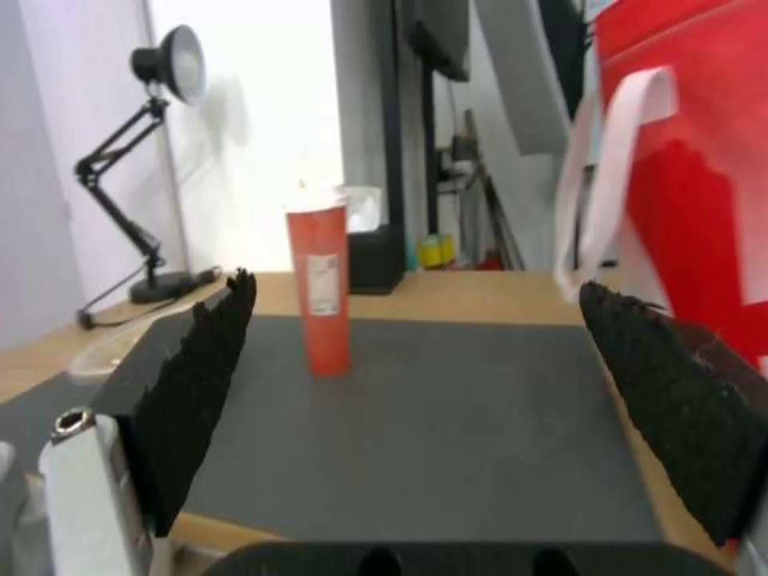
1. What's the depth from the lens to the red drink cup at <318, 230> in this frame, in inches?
18.5 in
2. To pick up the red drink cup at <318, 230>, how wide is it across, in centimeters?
6.3 cm
